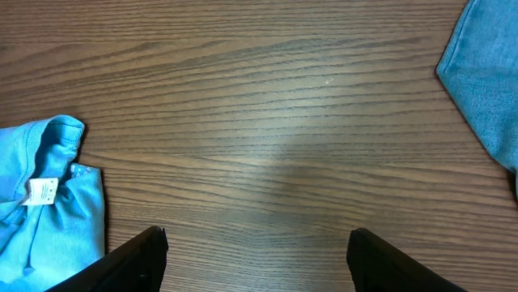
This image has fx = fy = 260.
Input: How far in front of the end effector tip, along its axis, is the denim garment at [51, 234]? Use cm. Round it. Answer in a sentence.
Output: In the gripper's forward direction, the gap from the tips to the denim garment at [51, 234] measures 13 cm.
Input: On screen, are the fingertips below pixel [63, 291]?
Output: Nope.
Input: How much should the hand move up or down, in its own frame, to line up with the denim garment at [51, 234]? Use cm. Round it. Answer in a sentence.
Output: The up/down move of the end effector in its own frame that lines it up with the denim garment at [51, 234] is 12 cm down.
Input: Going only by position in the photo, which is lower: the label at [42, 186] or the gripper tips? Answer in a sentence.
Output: The gripper tips are lower in the photo.
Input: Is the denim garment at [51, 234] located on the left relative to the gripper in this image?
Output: yep
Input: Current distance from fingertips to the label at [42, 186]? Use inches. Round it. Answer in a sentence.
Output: The label at [42, 186] is located 11 in from the end effector's fingertips.
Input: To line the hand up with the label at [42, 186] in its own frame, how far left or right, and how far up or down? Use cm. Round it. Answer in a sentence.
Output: To center the label at [42, 186] on the tool axis, the gripper moves 22 cm left and 7 cm down.
